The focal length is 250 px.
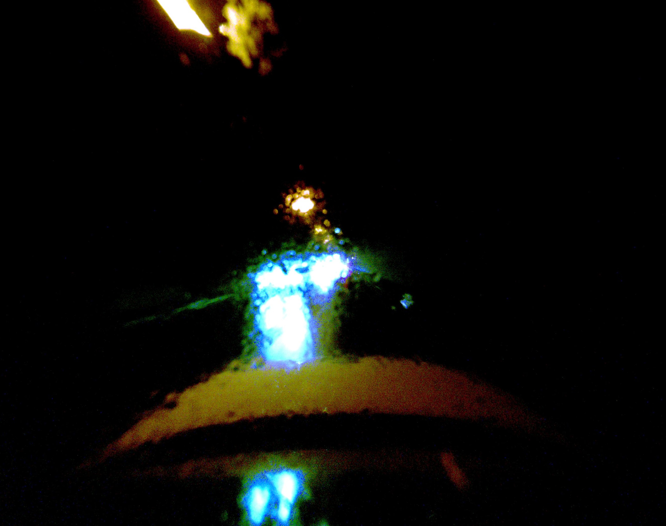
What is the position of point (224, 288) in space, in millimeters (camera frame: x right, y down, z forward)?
(-6305, 1501, 13878)

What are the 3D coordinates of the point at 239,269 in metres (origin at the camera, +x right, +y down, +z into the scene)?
(-6.50, 0.53, 16.50)

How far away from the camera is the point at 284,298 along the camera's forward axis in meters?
15.1

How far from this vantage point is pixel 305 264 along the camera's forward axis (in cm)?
1540

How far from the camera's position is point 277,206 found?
1486 cm

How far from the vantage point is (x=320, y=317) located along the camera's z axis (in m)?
7.03

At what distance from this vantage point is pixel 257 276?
1942cm

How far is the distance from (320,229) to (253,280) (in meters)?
8.66

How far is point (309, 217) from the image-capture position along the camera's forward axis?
18.9 meters

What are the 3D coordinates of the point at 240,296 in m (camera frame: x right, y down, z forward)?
(-4.87, 1.72, 12.43)

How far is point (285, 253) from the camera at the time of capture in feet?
50.3

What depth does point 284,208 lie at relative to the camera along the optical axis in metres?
15.5

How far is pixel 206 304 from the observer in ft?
30.7

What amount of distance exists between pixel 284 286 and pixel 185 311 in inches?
280
